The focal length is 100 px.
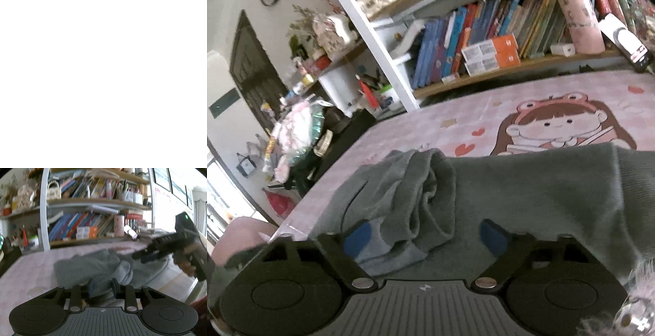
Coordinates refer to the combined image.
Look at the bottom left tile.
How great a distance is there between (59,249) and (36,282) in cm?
33.1

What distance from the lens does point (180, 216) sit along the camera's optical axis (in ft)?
0.54

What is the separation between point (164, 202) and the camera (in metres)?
1.20

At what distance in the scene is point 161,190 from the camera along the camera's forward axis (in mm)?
1102

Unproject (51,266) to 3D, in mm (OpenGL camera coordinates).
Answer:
(-207, -37, -341)

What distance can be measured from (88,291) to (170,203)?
6.537 feet

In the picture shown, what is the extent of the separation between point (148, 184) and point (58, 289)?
1.14 meters

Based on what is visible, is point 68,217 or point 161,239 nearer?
point 161,239

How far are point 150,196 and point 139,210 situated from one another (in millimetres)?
209

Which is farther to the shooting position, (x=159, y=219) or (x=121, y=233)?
(x=159, y=219)

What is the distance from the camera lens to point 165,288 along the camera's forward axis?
21.0 centimetres

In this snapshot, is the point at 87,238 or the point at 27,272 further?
the point at 87,238

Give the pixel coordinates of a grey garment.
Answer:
(84, 266)

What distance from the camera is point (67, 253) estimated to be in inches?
19.36

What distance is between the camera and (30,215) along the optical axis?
2.043 ft

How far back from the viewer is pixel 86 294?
8.5 centimetres

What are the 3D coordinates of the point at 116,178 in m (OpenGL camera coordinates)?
(0.108, 0.649, -0.599)

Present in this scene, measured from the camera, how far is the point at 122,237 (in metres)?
0.75
